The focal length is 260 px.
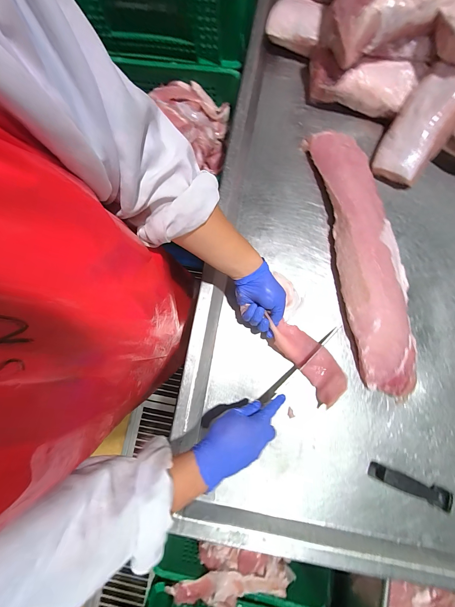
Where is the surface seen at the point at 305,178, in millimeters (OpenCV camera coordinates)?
(181, -290, 610)

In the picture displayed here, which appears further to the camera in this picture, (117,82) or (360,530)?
(360,530)

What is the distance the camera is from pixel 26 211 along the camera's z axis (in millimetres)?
165

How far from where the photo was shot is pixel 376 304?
0.494 meters

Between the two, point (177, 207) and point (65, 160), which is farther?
point (177, 207)

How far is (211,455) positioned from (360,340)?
34.2 centimetres

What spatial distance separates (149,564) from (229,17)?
107.0 centimetres

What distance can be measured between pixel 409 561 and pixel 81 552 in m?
0.512

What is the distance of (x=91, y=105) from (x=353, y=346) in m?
0.540

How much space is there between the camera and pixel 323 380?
0.504 meters

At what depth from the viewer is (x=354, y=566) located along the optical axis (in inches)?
17.03

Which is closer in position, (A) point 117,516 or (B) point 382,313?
(A) point 117,516

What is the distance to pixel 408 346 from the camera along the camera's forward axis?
50.3 centimetres

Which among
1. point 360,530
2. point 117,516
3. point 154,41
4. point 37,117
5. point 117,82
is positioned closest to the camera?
point 37,117

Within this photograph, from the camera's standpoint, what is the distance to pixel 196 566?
78.9cm

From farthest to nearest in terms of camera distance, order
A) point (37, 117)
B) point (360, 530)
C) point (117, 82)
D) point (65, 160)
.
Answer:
point (360, 530) → point (117, 82) → point (65, 160) → point (37, 117)

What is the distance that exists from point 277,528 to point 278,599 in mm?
530

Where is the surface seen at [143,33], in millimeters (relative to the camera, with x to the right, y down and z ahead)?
(-229, -738, 721)

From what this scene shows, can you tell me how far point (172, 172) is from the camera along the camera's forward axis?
0.332 meters

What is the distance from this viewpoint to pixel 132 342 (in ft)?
0.943

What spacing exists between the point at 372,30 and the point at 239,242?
50.5 centimetres

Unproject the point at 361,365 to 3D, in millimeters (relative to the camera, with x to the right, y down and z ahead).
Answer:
(262, 122, 516)

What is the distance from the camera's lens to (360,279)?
508 mm
